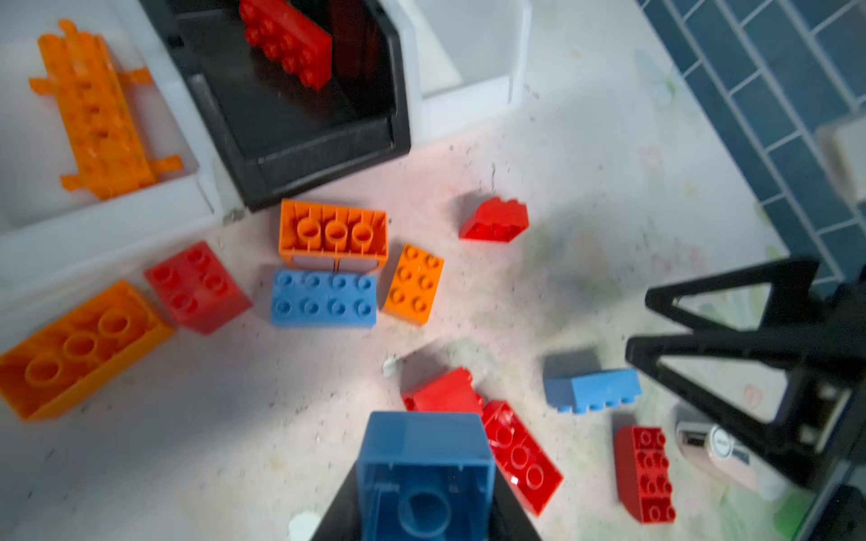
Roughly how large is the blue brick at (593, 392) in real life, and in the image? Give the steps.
True size ≈ 7.2 cm
Opposite edges: (546, 398), (640, 387)
Apparent size = √((640 − 546)² + (398 − 387)²) = 95 px
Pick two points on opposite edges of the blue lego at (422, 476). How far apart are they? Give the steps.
True size ≈ 3.2 cm
Opposite edges: (357, 476), (494, 476)
Apparent size = 494 − 357 = 137 px
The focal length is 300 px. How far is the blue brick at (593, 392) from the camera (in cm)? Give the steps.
Depth = focal length × true size / apparent size = 300 × 7.2 / 95 = 22.7 cm
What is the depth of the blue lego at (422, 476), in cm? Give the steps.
Depth = focal length × true size / apparent size = 300 × 3.2 / 137 = 7.0 cm
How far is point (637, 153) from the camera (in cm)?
36.0
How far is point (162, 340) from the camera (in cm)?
17.3
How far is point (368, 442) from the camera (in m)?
0.076
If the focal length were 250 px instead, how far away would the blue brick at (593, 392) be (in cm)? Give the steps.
Depth = focal length × true size / apparent size = 250 × 7.2 / 95 = 18.9 cm
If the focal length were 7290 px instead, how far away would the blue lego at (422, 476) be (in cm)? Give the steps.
Depth = focal length × true size / apparent size = 7290 × 3.2 / 137 = 170.3 cm
